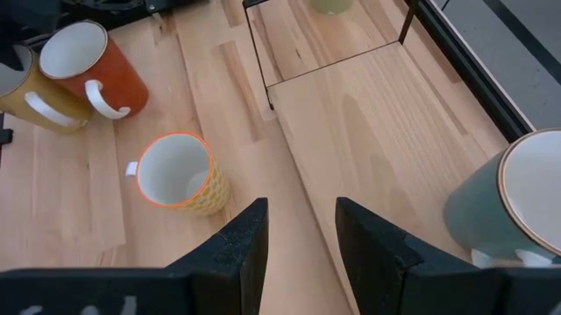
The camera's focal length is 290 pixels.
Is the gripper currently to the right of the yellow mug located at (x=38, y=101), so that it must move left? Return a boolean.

true

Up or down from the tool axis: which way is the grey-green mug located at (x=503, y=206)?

down

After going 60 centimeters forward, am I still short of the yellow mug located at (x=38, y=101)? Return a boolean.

false

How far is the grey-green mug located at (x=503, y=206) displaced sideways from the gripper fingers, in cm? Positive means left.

-14.4

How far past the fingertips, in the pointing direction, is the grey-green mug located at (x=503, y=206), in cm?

7.5

